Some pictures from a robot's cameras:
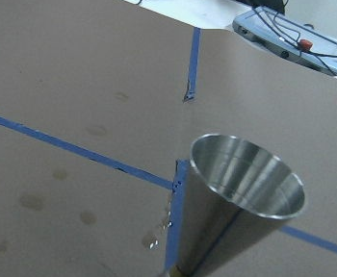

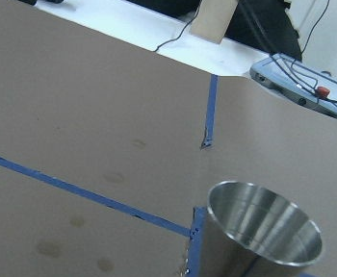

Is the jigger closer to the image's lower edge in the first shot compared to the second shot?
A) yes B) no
B
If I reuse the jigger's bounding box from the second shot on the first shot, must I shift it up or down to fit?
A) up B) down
A
